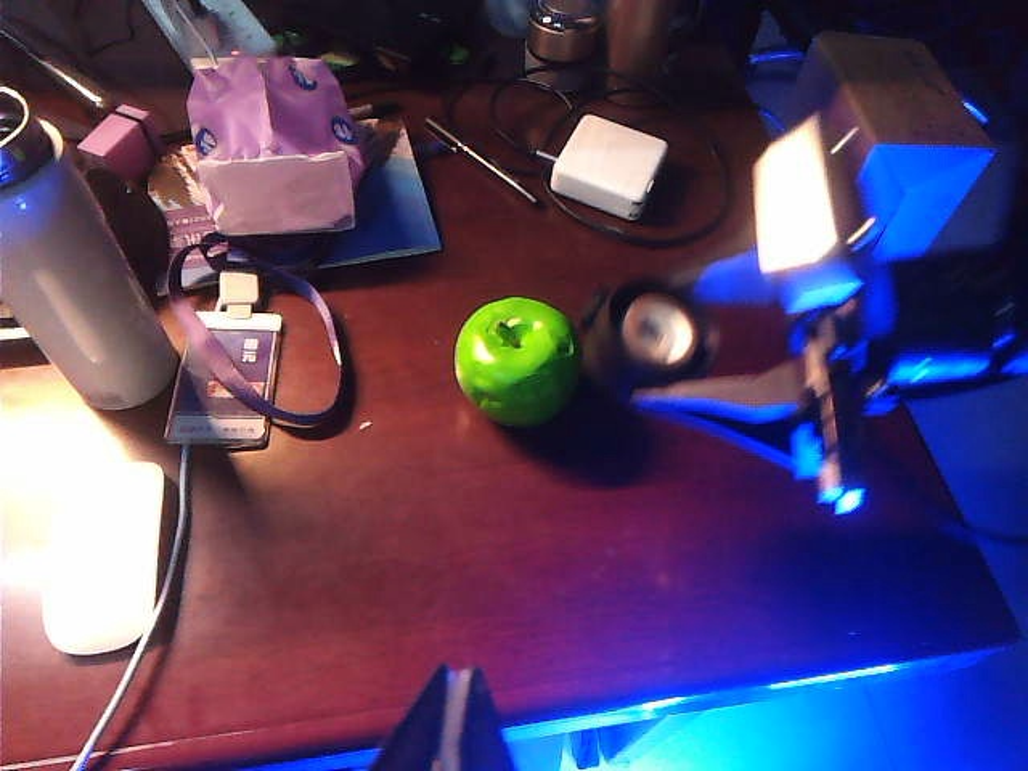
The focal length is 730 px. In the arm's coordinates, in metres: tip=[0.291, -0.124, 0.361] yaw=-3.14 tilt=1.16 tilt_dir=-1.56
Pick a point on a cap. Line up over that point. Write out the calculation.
Cap: at (646, 331)
Going straight down, the gripper lands: below the image
Gap right in the image ≈ 0.064 m
Gap up in the image ≈ 0.210 m
Image right, in the arm's axes = (cos(yaw), sin(yaw)) = (cos(-3.14), sin(-3.14)) = (-1.000, -0.002)
Image up, in the arm's axes = (-sin(yaw), cos(yaw)) = (0.002, -1.000)
Move = gap right * image right + gap up * image up = 0.064 * (-1.000, -0.002) + 0.210 * (0.002, -1.000) = (-0.064, -0.210) m
New position = tip + move = (0.291, -0.124) + (-0.064, -0.210) = (0.227, -0.334) m
Distance to move = sqrt((-0.064)^2 + (-0.210)^2) = 0.220 m
Lined up before the move (within 0.02 m)? 0.220 >= 0.02, so no
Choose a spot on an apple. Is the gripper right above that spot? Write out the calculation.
Apple: at (518, 360)
Going straight down, the gripper lands: below the image
Gap right in the image ≈ 0.001 m
Gap up in the image ≈ 0.250 m
Image right, in the arm's axes = (cos(yaw), sin(yaw)) = (cos(-3.14), sin(-3.14)) = (-1.000, -0.002)
Image up, in the arm's axes = (-sin(yaw), cos(yaw)) = (0.002, -1.000)
Move = gap right * image right + gap up * image up = 0.001 * (-1.000, -0.002) + 0.250 * (0.002, -1.000) = (-0.001, -0.250) m
New position = tip + move = (0.291, -0.124) + (-0.001, -0.250) = (0.290, -0.374) m
Distance to move = sqrt((-0.001)^2 + (-0.250)^2) = 0.250 m
Lined up (within 0.02 m)? 0.250 >= 0.02, so no
